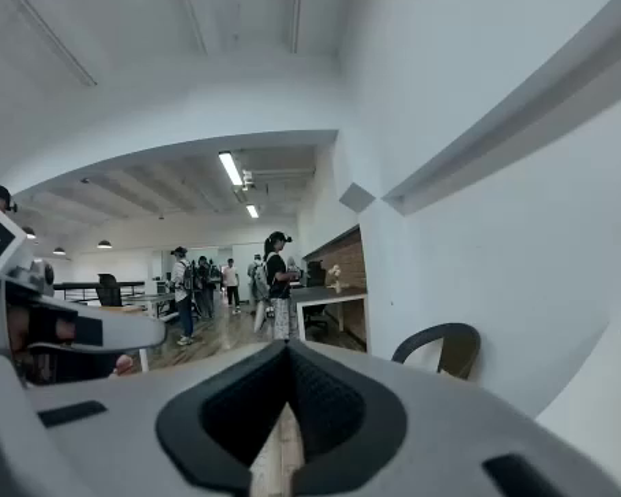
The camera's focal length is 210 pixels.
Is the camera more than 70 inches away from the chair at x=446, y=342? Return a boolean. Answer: false
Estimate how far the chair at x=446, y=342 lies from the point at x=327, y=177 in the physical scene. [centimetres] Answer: It's about 248.5 centimetres.
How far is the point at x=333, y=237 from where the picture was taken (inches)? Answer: Estimated at 115.9 inches.
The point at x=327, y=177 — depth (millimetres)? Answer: That's 2883 millimetres.
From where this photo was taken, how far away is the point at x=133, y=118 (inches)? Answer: 52.3 inches from the camera.
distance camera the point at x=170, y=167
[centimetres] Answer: I'd say 350.9 centimetres.
